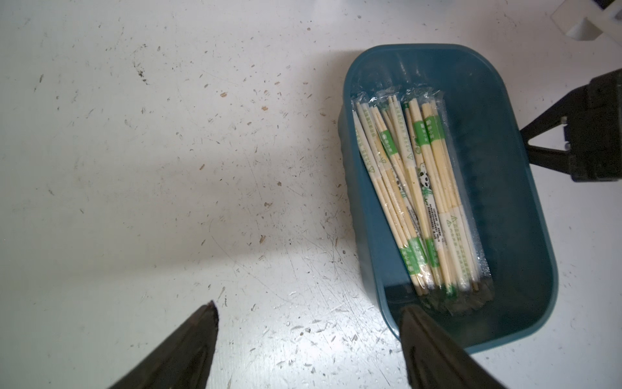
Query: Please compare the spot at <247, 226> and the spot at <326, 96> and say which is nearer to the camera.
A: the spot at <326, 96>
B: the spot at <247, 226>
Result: B
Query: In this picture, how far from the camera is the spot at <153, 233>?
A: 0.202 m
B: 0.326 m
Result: A
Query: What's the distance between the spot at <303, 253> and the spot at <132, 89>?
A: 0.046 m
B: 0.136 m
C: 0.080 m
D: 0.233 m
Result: D
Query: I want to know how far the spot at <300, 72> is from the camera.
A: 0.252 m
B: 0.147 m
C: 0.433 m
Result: A
